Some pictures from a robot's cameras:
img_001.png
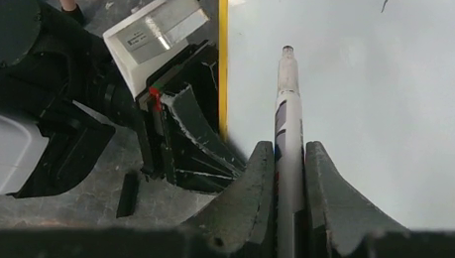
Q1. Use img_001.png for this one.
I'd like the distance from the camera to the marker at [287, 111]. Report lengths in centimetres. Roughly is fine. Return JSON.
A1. {"answer_cm": 15}

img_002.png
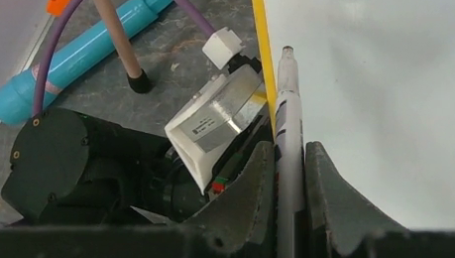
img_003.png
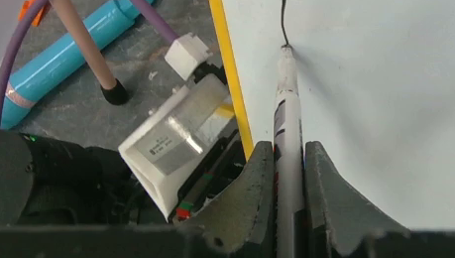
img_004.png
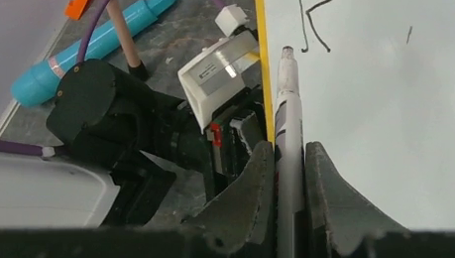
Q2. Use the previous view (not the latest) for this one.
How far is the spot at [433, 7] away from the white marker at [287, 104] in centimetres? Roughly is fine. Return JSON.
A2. {"answer_cm": 6}

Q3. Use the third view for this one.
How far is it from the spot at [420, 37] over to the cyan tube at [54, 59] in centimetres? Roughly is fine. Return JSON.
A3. {"answer_cm": 38}

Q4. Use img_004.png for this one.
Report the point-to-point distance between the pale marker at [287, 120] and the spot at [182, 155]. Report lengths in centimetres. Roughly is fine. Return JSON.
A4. {"answer_cm": 25}

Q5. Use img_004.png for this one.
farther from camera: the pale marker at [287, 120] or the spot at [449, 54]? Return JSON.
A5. {"answer": "spot at [449, 54]"}

